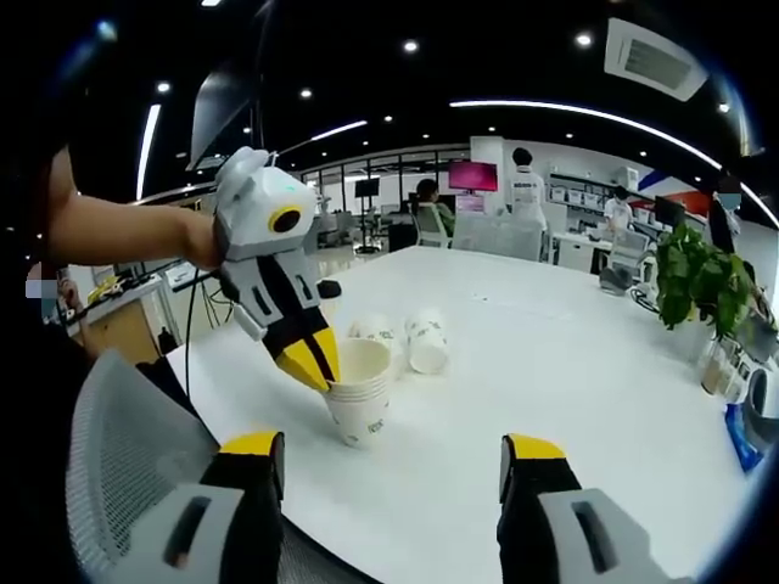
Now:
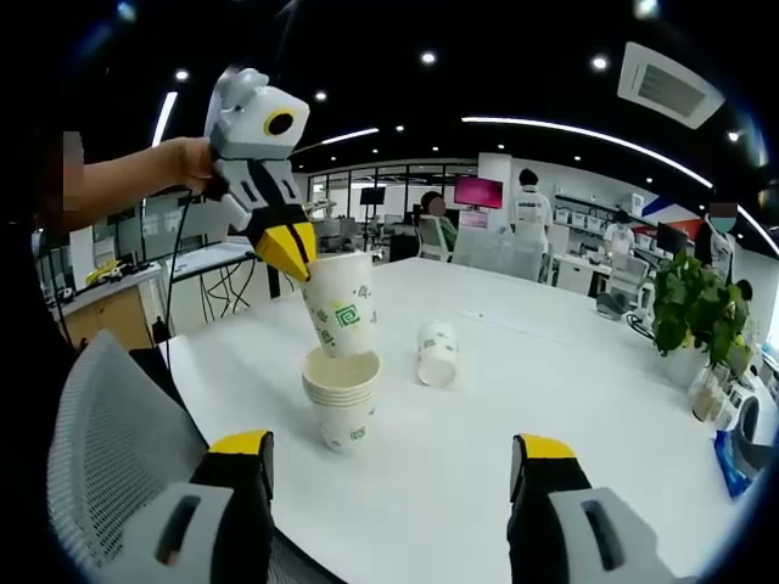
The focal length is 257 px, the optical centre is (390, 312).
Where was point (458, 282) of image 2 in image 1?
[459, 268]
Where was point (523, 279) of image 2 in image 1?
[525, 260]
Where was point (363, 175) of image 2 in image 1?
[355, 168]
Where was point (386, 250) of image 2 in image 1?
[385, 240]
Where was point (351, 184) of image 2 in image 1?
[344, 178]
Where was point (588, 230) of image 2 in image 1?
[585, 207]
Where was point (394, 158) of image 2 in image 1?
[386, 149]
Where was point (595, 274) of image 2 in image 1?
[596, 250]
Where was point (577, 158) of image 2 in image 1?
[569, 136]
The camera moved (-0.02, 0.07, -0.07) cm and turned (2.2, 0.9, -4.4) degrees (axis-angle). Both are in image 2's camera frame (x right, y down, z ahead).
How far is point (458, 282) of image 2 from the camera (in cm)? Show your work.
Match in image 1: (459, 268)
Lens distortion: small
Without the rotation = (459, 268) rotated by (-2.2, -0.9, 4.4) degrees = (457, 283)
Parallax in x = 457 - 458 = -1 px, too small to triangulate
Depth by eye: about 92.3 cm
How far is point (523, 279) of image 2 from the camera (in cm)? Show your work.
Match in image 1: (525, 260)
Lens distortion: too large to triangulate
Depth by eye: about 106.9 cm
